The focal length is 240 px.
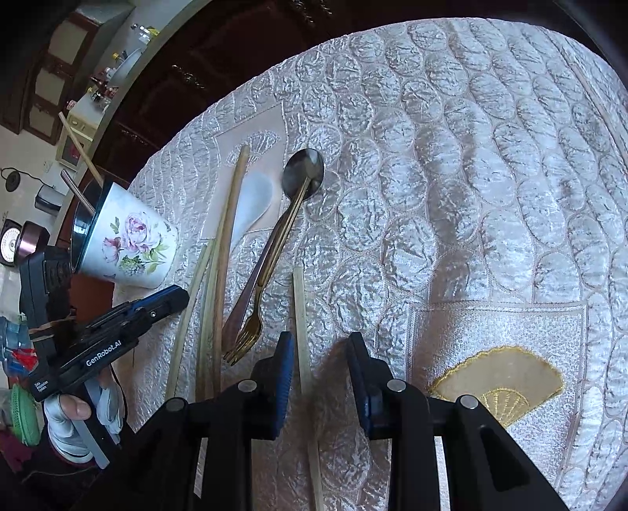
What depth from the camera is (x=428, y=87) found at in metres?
0.124

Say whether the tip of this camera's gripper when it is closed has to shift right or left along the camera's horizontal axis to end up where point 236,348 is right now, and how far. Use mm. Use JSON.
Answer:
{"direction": "left", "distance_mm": 58}

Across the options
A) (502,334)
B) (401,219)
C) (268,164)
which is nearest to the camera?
(502,334)

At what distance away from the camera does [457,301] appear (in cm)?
10.0

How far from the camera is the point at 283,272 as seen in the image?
159mm

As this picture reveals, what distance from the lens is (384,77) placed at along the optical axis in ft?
0.448

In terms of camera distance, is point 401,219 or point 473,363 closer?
point 473,363

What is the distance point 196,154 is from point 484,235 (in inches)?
12.41

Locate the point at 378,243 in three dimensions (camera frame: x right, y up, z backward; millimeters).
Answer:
(35, 20, -132)

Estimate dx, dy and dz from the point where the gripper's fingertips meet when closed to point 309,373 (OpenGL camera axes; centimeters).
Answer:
(-0.5, -1.7, -0.1)

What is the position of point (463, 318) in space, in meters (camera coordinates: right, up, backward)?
(0.068, -0.018, -0.096)

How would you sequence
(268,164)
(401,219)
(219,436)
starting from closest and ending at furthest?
(219,436), (401,219), (268,164)

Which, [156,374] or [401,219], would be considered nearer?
[401,219]

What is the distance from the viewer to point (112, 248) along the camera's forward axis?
183 millimetres

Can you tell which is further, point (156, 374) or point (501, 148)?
point (156, 374)

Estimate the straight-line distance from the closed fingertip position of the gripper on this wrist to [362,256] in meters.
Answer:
0.055

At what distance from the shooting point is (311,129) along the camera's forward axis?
0.176 m

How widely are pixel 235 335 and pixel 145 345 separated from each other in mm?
177

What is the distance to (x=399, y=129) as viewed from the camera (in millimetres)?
141

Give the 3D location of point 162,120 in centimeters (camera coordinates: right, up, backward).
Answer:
(-58.0, 59.5, -62.4)

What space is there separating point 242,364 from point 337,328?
0.075 metres

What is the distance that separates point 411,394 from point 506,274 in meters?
0.075

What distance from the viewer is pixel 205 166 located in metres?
0.253

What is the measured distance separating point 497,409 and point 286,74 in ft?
0.971

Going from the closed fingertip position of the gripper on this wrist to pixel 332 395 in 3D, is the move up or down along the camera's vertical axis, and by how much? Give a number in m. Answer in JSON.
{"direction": "down", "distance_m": 0.026}

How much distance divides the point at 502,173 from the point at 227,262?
210mm

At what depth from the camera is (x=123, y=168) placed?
820 mm
